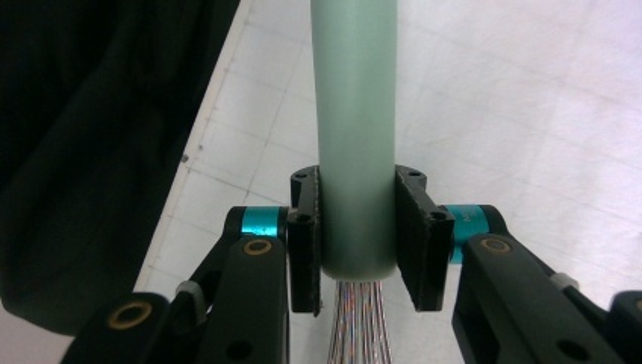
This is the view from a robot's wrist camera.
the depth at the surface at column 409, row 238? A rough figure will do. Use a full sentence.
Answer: The distance between the lens and the surface at column 409, row 238 is 8 centimetres.
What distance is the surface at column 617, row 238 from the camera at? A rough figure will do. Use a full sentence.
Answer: The z-distance from the camera to the surface at column 617, row 238 is 12 centimetres.
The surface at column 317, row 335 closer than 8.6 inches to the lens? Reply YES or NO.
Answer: YES
